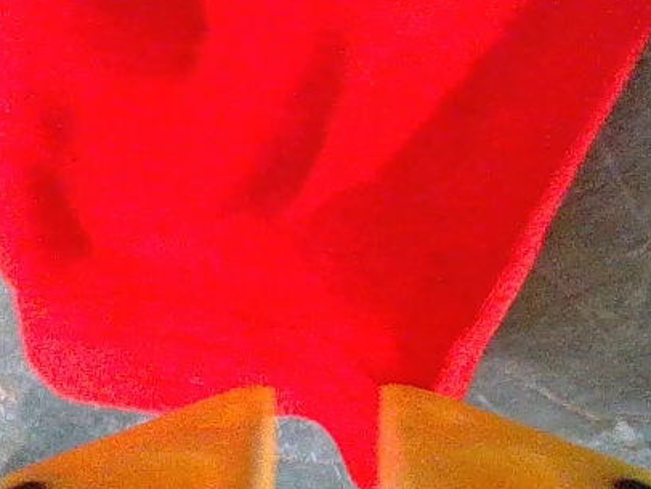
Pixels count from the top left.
- Approach-axis distance from fingertips to the red cloth at (257, 74), please. Roughly is fine. Answer in a sentence.
- Moving straight along its axis, the tool tip reaches the level of the red cloth at (257, 74) after 11 millimeters.
- In the wrist view, how should the gripper be shifted to sit in line with the red cloth at (257, 74)? Roughly is fine. Answer in a sentence.
- The planar move that aligns the end effector with the red cloth at (257, 74) is 9 millimeters left and 49 millimeters up.
